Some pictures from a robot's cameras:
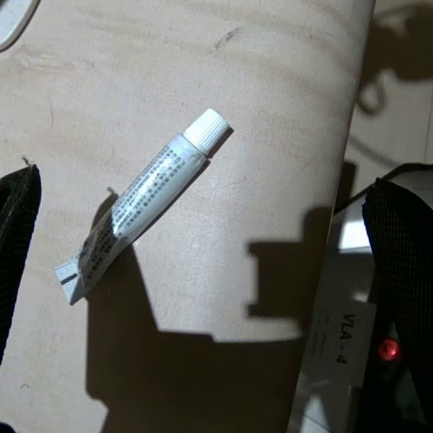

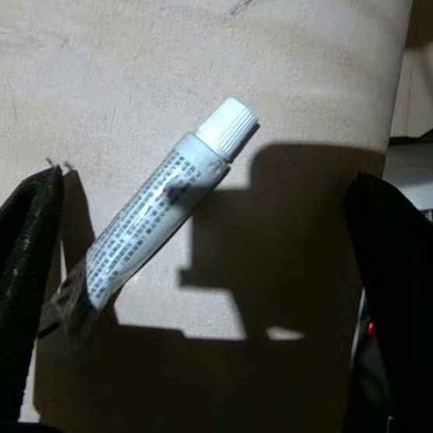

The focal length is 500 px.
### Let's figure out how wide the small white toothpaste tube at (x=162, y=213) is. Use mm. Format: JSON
{"result_mm": 14}

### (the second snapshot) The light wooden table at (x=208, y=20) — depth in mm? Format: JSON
{"result_mm": 127}

